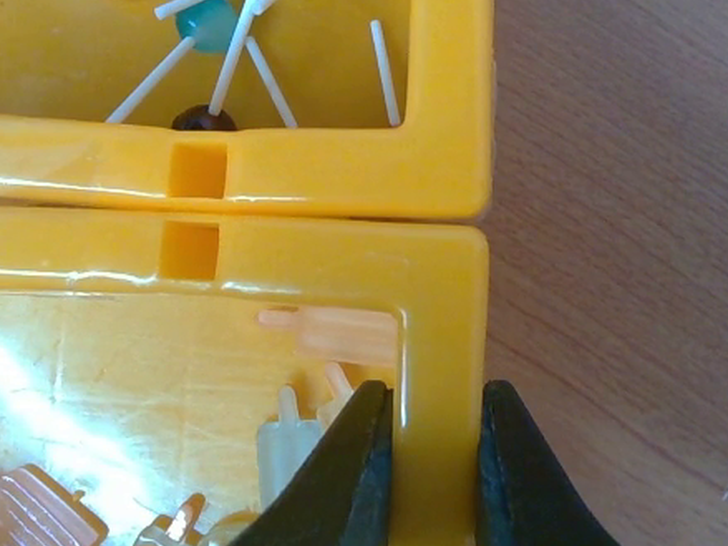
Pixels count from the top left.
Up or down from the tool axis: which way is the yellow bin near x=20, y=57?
up
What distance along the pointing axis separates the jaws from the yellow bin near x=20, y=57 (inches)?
3.4 in
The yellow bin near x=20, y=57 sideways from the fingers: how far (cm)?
left by 10.5 cm
